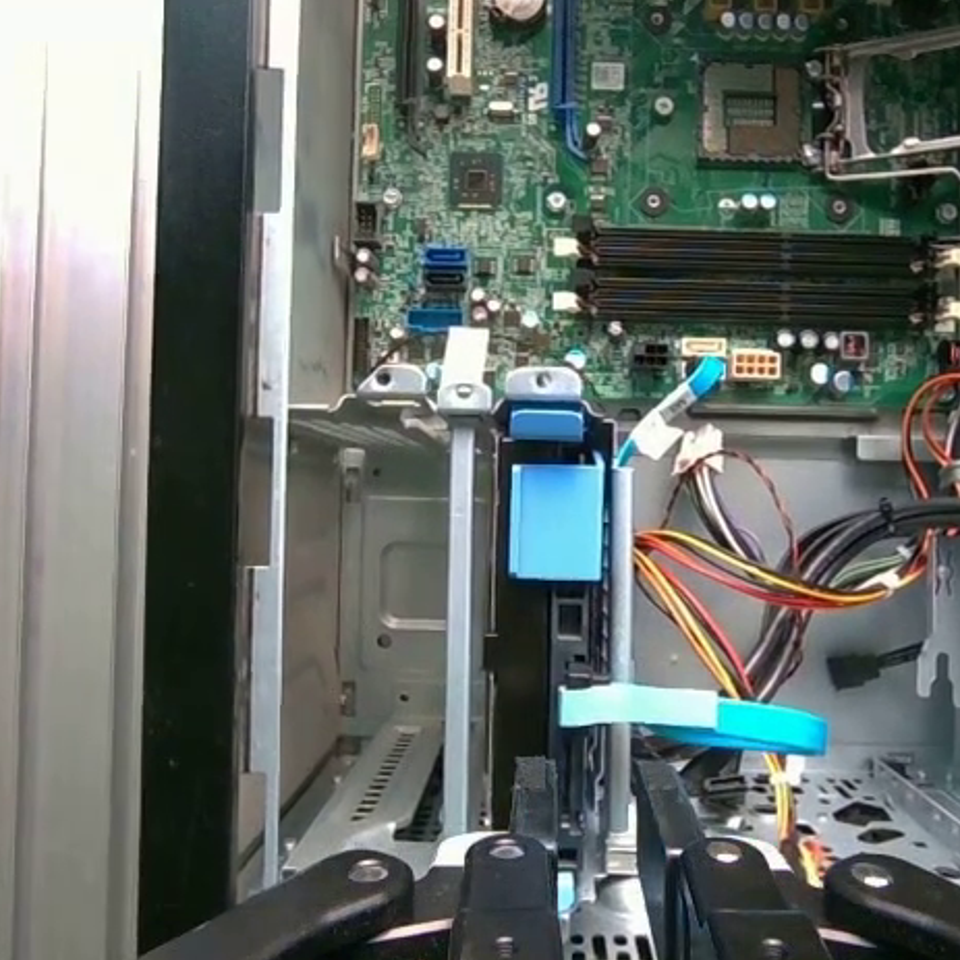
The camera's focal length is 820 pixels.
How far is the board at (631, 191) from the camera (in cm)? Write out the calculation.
True size ≈ 24.4 cm
Endpoints: (357, 191), (958, 191)
Size in the image = 958 - 357 = 601 px
Depth = focal length * true size / size in the image = 820 * 24.4 / 601 = 33.3 cm
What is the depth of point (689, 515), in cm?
33.7
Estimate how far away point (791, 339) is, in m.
0.320
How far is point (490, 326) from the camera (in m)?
0.328
